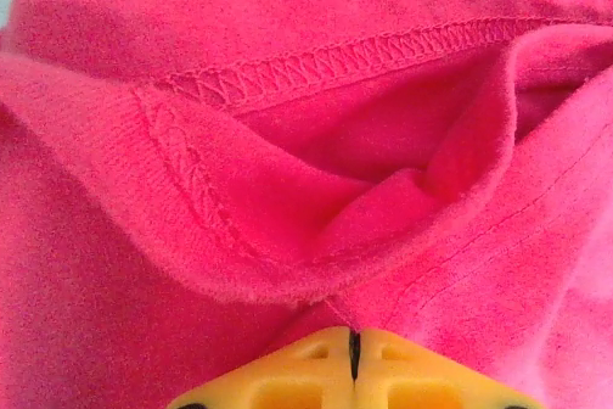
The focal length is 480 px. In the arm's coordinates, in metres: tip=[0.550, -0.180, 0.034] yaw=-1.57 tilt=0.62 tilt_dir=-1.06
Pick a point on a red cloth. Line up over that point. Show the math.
Red cloth: pixel (454, 153)
Going straight down, the gripper lands at: (321, 325)
Error right in the image ≈ 0.027 m
Error up in the image ≈ 0.037 m
Image right, in the arm's axes = (cos(yaw), sin(yaw)) = (cos(-1.57), sin(-1.57)) = (0.001, -1.000)
Image up, in the arm's axes = (-sin(yaw), cos(yaw)) = (1.000, 0.001)
Move = error right × image right + error up × image up = 0.027 × (0.001, -1.000) + 0.037 × (1.000, 0.001) = (0.037, -0.027) m
Goal = tip + move = (0.550, -0.180) + (0.037, -0.027) = (0.587, -0.207) m
Distance to move = √(0.037² + (-0.027)²) = 0.046 m
Lined up to begin with (within 0.02 m)? 0.046 ≥ 0.02, so no
